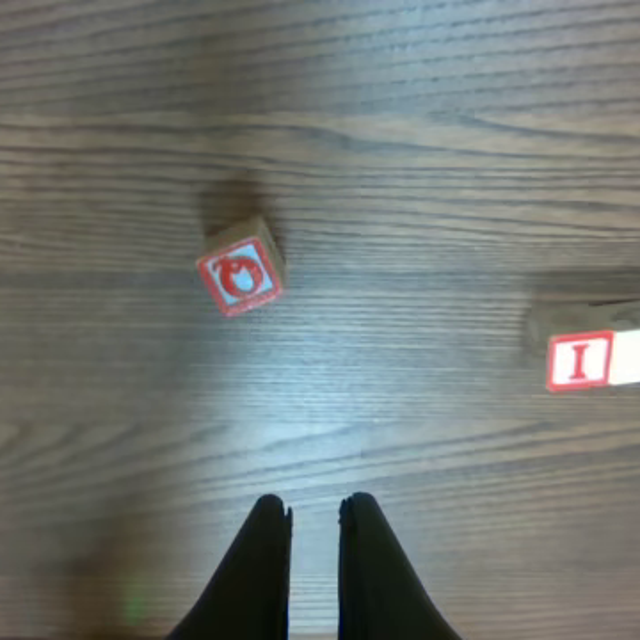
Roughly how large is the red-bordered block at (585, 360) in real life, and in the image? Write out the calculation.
Real span ≈ 2.9 cm
Edges: (548, 364), (610, 358)
Span in pixels = √((610 - 548)² + (364 - 358)²) = 62 px
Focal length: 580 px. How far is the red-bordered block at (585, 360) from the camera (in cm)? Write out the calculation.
Depth = focal length · real span / span in pixels = 580 · 2.9 / 62 = 27.1 cm
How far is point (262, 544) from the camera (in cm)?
7.5
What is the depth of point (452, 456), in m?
0.333
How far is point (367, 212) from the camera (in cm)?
26.8
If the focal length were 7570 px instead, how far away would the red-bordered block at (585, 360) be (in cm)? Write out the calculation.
Depth = focal length · real span / span in pixels = 7570 · 2.9 / 62 = 354.1 cm
